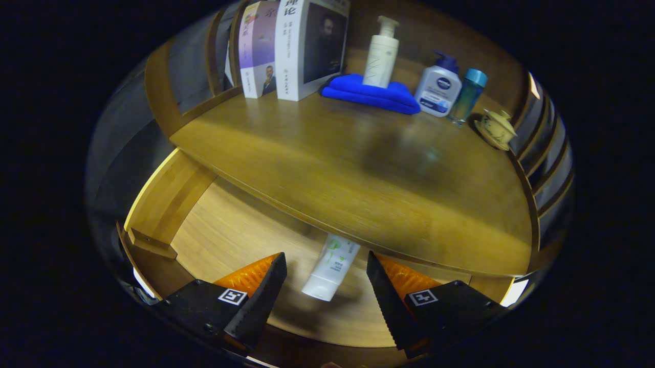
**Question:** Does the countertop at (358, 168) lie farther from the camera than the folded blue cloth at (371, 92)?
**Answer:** no

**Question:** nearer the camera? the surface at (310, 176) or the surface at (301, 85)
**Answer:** The surface at (310, 176) is closest.

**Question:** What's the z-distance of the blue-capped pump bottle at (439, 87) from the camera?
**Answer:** Around 157 mm.

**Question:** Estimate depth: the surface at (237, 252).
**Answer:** Looks like 189 mm.

